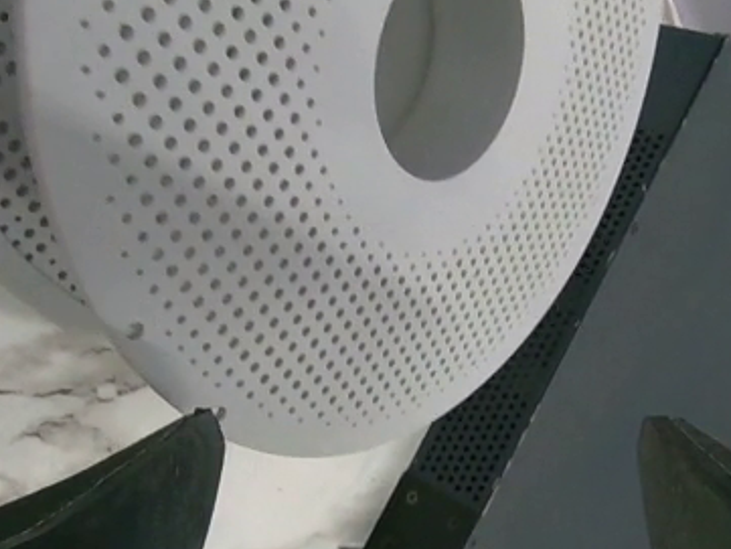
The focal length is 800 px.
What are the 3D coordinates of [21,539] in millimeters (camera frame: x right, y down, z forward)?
(-36, 28, 87)

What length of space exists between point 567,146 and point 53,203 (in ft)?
0.495

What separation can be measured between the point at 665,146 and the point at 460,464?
16.7cm

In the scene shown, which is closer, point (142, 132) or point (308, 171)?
point (142, 132)

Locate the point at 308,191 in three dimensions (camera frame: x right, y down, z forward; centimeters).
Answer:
(-1.1, -1.7, 16.5)

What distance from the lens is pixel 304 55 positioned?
15.3 cm

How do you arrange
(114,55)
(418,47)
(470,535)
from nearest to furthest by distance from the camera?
(114,55) → (418,47) → (470,535)

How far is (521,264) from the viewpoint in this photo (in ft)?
0.768

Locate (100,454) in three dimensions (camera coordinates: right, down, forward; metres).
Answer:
(-0.075, 0.052, 0.233)

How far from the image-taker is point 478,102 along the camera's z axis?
214mm

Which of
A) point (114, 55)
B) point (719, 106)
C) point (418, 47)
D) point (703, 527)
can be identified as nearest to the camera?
point (703, 527)

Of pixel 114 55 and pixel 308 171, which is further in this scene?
pixel 308 171

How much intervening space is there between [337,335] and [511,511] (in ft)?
0.656

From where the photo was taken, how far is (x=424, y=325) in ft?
0.684

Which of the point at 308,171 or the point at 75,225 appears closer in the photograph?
the point at 75,225

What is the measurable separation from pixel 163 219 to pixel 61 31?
3.4 cm

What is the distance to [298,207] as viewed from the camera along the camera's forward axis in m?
0.164

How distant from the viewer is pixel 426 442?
353 millimetres

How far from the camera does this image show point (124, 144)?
133 mm

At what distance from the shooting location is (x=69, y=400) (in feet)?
0.723

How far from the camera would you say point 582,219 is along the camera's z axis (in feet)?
0.832

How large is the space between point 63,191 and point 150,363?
0.121ft
